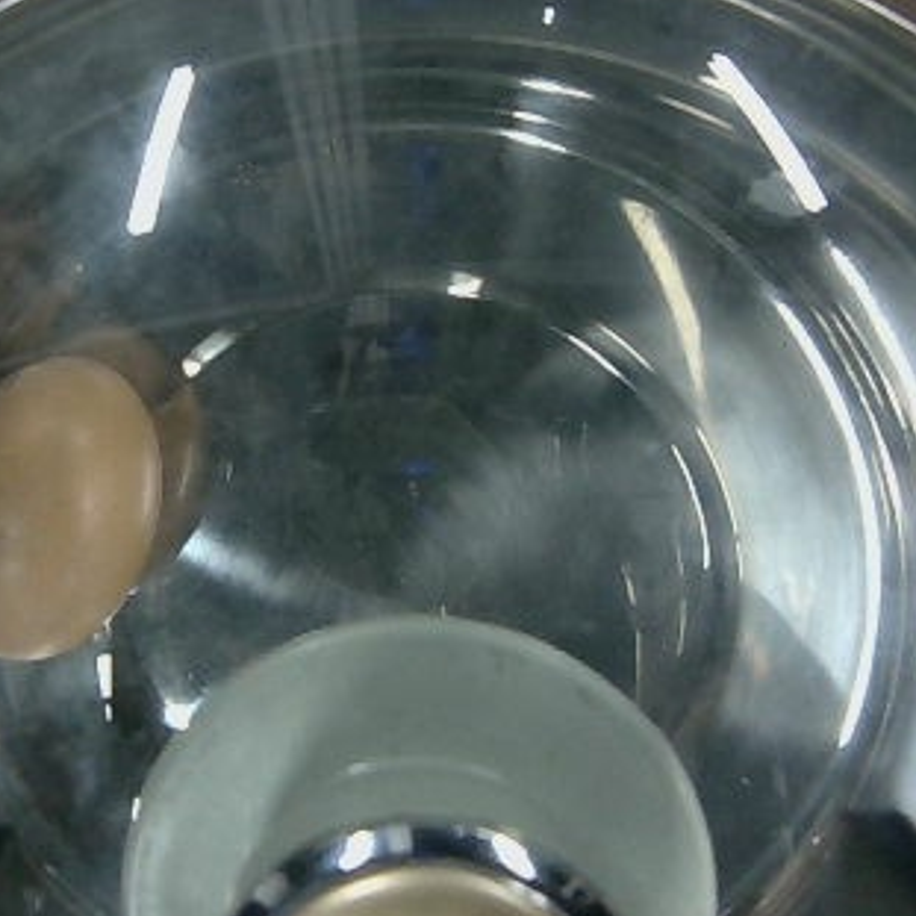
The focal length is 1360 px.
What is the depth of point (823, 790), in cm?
26.4
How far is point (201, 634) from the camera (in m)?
0.28
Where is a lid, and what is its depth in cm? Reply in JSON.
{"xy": [546, 269], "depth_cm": 27.0}
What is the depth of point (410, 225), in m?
0.27
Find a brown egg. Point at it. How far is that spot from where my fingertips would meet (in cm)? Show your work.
Where the fingertips would meet: pixel (416, 853), depth ≈ 16.0 cm
Brown egg: pixel (48, 496), depth ≈ 24.9 cm
Forward = object depth − fingertip depth = 24.9 − 16.0 = 8.9 cm
Right of the fingertips ≈ -6.1 cm
Down from the fingertips ≈ -3.2 cm
Straight-line distance = √(forward² + right² + down²) = √(8.9² + (-6.1)² + (-3.2)²) = 11.3 cm
